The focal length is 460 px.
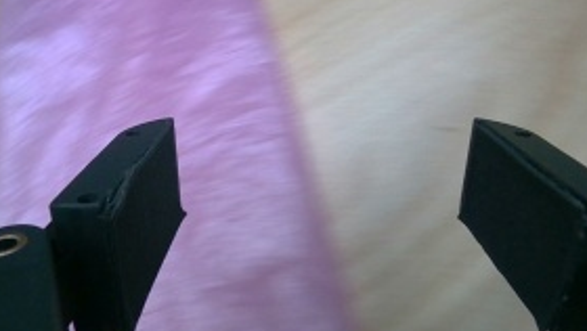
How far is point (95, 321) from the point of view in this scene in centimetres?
7.6

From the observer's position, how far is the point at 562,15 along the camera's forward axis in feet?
0.546

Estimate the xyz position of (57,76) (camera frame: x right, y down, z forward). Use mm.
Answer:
(-96, -36, 183)

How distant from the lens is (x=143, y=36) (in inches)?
7.36

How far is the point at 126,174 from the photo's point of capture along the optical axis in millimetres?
80

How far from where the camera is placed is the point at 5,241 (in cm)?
7.0

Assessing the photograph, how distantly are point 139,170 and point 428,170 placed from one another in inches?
3.72

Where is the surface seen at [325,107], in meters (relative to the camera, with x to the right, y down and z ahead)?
(0.011, -0.020, 0.161)

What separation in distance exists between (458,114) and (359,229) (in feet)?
0.173

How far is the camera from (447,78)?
160mm

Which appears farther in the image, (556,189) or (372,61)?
(372,61)

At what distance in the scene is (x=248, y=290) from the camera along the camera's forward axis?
0.136m

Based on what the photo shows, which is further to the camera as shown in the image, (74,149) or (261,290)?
(74,149)

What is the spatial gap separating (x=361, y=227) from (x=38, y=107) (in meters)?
0.133

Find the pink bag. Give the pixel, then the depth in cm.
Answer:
(147,51), 18.3 cm

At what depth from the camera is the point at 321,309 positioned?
0.131m

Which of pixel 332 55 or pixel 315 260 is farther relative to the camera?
pixel 332 55

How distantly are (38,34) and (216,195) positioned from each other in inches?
4.67
